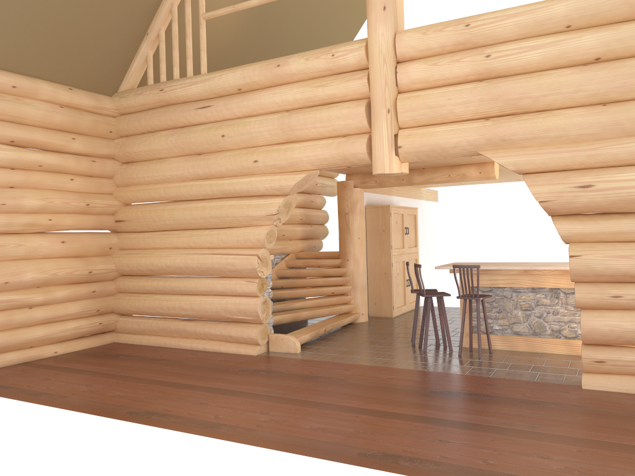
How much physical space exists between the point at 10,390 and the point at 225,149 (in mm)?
4497

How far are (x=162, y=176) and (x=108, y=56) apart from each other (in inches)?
87.9

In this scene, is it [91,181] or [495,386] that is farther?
[91,181]

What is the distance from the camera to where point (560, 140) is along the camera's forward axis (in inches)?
250

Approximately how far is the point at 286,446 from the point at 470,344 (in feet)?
14.2

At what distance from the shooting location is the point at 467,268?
7.75 metres

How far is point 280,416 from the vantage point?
5.50 m

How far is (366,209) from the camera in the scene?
39.4 ft

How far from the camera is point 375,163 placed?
7.31 m

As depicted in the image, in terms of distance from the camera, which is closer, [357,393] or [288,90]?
[357,393]

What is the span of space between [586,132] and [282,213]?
431 cm

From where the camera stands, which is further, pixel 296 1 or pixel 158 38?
pixel 296 1

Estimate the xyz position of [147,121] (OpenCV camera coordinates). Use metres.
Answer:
(-2.92, -2.01, 9.47)

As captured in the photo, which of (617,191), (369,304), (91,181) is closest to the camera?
(617,191)

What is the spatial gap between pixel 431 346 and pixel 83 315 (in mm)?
5823

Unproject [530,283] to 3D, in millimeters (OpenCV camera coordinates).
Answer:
(3120, 668, 8055)

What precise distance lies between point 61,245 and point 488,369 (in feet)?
22.4

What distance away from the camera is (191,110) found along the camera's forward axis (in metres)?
8.99

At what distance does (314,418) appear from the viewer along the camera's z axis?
213 inches

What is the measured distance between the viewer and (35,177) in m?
8.53

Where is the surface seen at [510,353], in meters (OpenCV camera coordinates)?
(2.80, 1.68, 7.99)

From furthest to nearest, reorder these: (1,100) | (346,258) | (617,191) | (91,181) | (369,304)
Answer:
(369,304)
(346,258)
(91,181)
(1,100)
(617,191)

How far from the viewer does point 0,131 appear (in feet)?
26.2
